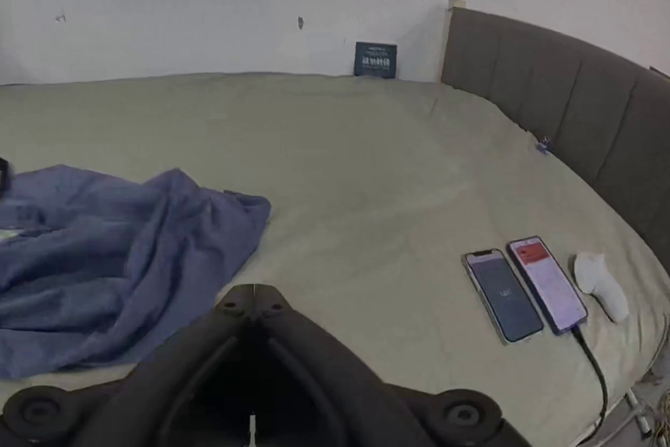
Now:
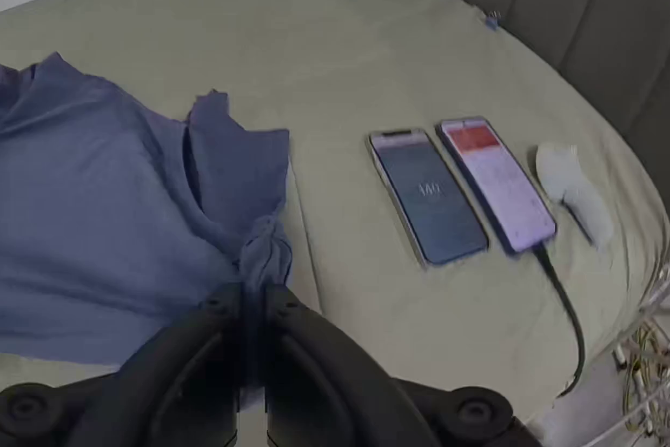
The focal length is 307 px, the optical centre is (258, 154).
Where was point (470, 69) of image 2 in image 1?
[527, 194]
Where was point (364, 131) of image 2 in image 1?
[460, 252]
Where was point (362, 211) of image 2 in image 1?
[465, 309]
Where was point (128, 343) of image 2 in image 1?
hidden
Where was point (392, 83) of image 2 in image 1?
[475, 211]
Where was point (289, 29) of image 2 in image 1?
[392, 160]
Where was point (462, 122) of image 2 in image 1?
[524, 241]
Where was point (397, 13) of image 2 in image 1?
[470, 143]
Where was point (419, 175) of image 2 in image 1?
[499, 282]
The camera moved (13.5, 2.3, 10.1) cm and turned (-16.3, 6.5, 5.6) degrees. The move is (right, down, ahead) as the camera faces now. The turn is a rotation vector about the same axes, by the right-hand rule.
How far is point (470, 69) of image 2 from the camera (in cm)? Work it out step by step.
In image 1: (527, 194)
Lens distortion: too large to triangulate
Estimated depth ≈ 36.4 cm
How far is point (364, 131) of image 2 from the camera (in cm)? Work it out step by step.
In image 1: (460, 252)
Lens distortion: too large to triangulate
Estimated depth ≈ 29.5 cm
